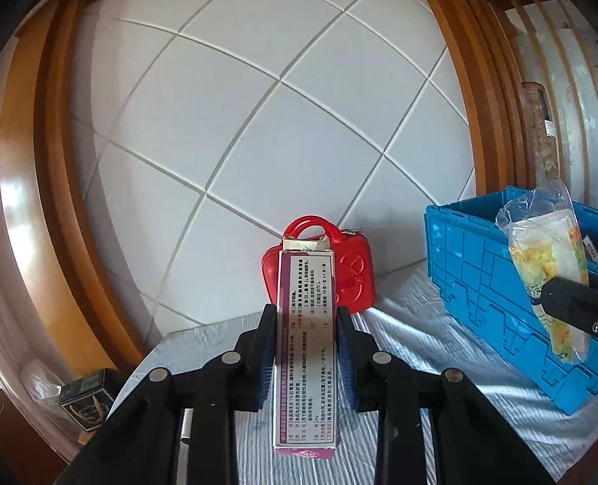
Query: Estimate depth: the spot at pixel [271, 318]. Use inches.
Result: Approx. 4.0 in.
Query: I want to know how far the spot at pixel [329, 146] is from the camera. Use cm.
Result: Approx. 71.8 cm.
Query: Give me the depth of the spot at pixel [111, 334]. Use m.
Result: Approx. 0.618 m.
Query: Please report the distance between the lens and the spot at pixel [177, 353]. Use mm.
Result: Approx. 650 mm.
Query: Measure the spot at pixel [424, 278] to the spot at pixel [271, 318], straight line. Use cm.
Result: Approx. 81.1 cm.
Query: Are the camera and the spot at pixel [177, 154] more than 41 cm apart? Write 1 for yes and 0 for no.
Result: 1
